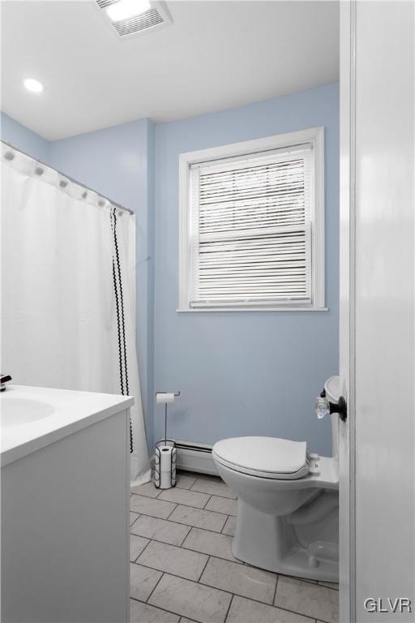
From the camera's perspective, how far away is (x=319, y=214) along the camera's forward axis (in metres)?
2.03

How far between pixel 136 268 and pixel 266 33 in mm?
1560

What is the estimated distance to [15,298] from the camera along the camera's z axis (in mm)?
1469

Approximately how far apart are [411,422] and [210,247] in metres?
2.11

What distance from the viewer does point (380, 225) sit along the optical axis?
42cm

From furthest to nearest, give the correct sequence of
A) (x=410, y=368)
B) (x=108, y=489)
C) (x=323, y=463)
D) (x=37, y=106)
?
(x=37, y=106), (x=323, y=463), (x=108, y=489), (x=410, y=368)

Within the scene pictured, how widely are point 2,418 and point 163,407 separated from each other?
4.82ft

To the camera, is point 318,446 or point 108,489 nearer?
point 108,489

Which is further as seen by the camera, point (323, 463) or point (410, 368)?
point (323, 463)

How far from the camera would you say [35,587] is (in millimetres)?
658

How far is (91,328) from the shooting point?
1946 mm

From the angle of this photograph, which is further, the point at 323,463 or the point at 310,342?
the point at 310,342

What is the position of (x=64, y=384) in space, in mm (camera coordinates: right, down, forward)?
(-775, 393, 1733)

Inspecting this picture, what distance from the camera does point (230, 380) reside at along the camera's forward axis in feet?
7.23

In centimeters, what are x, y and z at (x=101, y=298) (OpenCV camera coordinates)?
(-67, -8, 203)

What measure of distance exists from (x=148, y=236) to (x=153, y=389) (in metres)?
1.14

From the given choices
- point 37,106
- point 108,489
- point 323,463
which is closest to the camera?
point 108,489

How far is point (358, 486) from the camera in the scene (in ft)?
1.88

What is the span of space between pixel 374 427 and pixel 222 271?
190cm

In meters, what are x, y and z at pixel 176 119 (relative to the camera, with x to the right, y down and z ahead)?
(-0.23, -1.42, 2.37)

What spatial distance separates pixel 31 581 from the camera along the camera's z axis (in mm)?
650

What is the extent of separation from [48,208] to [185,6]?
1.15 metres

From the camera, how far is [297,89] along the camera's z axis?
2049 millimetres
